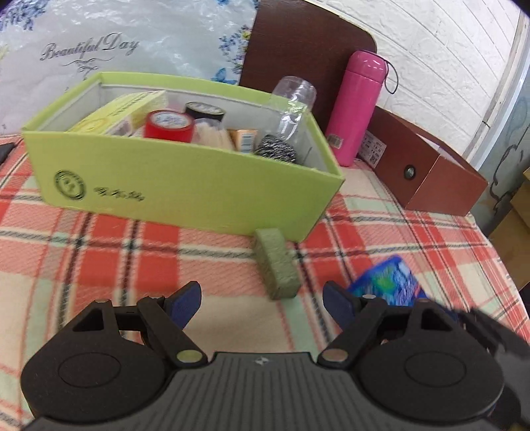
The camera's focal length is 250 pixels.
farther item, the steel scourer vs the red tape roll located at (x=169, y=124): The steel scourer
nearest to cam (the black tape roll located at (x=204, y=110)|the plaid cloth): The plaid cloth
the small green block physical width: 30 millimetres
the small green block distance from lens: 190 millimetres
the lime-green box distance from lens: 182 millimetres
